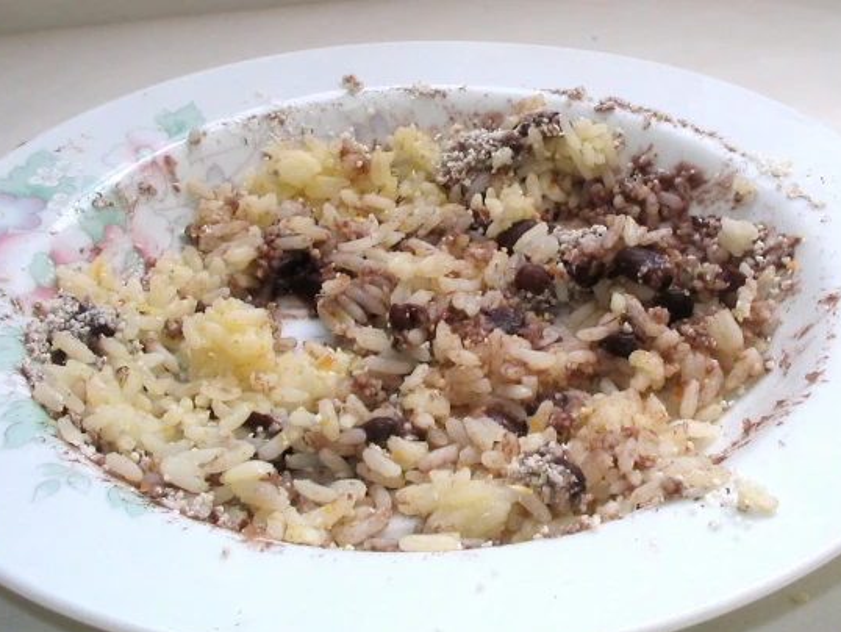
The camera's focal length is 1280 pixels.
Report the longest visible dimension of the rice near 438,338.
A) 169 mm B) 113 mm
A
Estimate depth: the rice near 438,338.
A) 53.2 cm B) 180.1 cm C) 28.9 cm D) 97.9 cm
C
